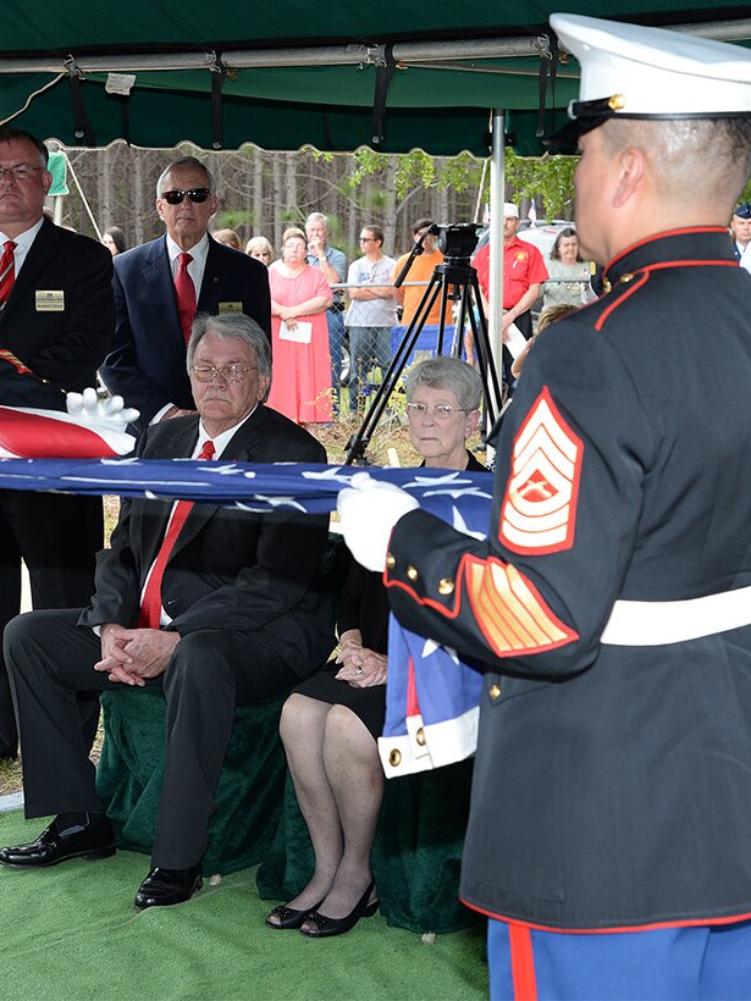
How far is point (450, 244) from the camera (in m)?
6.15
